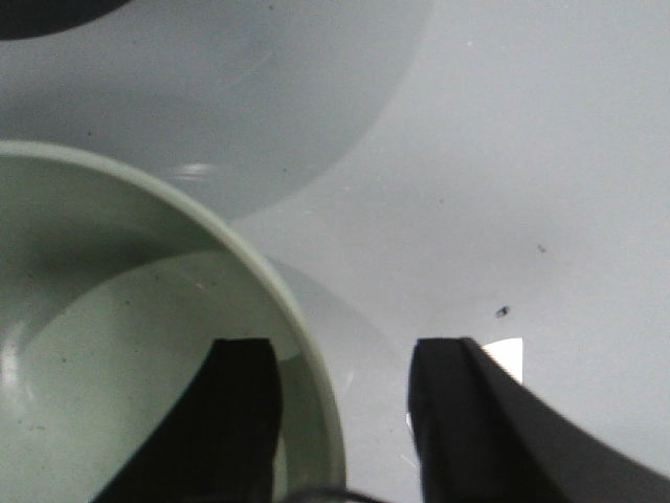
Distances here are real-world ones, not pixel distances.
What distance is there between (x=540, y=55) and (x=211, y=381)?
0.417 ft

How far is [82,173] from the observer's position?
13.2 cm

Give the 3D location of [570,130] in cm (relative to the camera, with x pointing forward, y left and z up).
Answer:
(15.2, -7.0, 3.2)

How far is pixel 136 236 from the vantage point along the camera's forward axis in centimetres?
15.2

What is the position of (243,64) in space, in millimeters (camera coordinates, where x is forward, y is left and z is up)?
(153, 26, 52)

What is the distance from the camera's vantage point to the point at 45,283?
15.8 centimetres

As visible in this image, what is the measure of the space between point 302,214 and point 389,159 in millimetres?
31

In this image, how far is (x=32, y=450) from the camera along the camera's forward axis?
0.552 ft

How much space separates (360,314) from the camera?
16.0cm

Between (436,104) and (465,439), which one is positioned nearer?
(465,439)

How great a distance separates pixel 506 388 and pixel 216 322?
97 millimetres

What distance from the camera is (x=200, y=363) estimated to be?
162mm

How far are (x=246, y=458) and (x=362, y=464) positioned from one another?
0.316ft

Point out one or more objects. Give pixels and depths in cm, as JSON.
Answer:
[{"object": "table", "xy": [522, 158], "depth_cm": 15.3}, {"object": "green bowl", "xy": [126, 355], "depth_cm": 16.3}]

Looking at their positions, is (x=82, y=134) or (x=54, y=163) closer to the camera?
(x=54, y=163)

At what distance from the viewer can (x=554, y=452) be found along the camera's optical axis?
7.1 centimetres

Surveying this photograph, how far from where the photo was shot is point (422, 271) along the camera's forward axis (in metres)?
0.158

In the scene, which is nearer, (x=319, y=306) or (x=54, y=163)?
(x=54, y=163)
